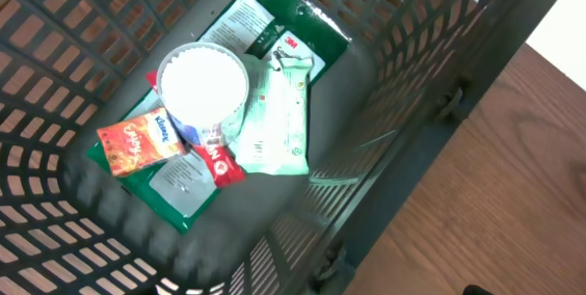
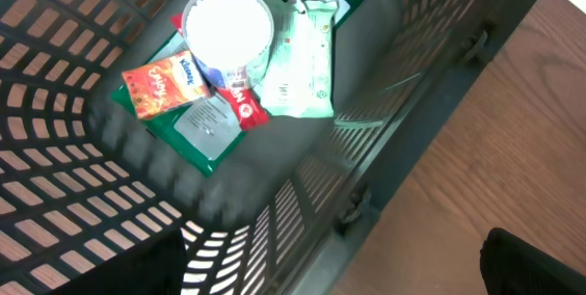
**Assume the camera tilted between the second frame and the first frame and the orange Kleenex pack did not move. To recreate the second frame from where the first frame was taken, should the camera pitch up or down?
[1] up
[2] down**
2

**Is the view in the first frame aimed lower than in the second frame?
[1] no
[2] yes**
1

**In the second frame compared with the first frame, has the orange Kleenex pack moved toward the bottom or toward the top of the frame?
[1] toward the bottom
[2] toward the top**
2

